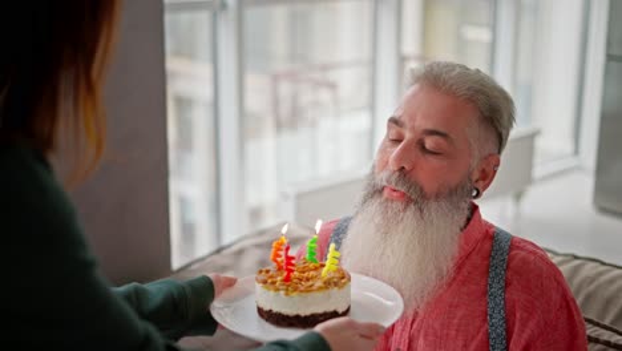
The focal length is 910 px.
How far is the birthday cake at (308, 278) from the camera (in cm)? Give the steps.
Endpoints: (255, 281), (350, 281)
Actual size: about 15.4 cm
Apparent size = 350 - 255 = 95 px
Depth = focal length * actual size / apparent size = 910 * 15.4 / 95 = 147.5 cm
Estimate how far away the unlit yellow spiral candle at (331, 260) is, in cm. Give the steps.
Endpoints: (334, 243), (324, 278)
Actual size: about 6.2 cm
Apparent size = sqrt((334 - 324)^2 + (278 - 243)^2) = 36 px
Depth = focal length * actual size / apparent size = 910 * 6.2 / 36 = 156.7 cm
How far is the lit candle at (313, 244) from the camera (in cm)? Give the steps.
Endpoints: (317, 219), (313, 263)
Actual size: about 8.0 cm
Apparent size = sqrt((317 - 313)^2 + (263 - 219)^2) = 44 px
Depth = focal length * actual size / apparent size = 910 * 8.0 / 44 = 165.5 cm
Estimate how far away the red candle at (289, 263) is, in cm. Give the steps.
Endpoints: (288, 245), (286, 282)
Actual size: about 6.5 cm
Apparent size = sqrt((288 - 286)^2 + (282 - 245)^2) = 37 px
Depth = focal length * actual size / apparent size = 910 * 6.5 / 37 = 159.9 cm
